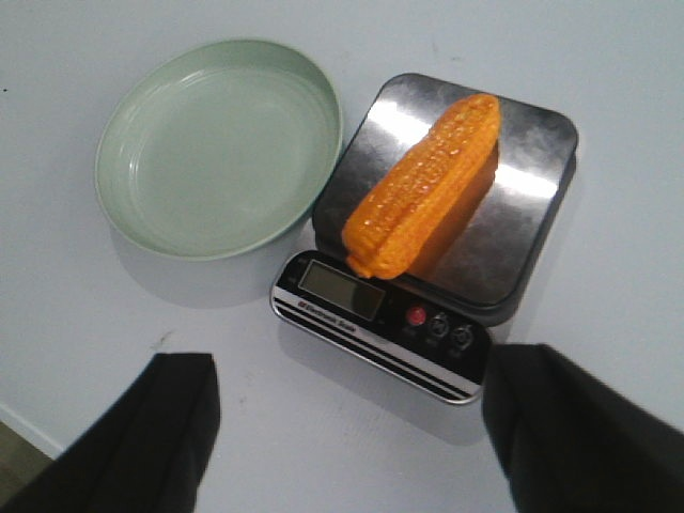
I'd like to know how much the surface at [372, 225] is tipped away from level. 4°
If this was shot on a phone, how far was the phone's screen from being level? 25°
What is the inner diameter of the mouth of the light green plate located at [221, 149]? 18.8 cm
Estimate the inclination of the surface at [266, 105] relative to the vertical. 87°
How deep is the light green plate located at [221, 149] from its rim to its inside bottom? 2.0 cm
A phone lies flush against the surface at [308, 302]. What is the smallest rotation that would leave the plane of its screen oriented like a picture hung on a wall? 88°
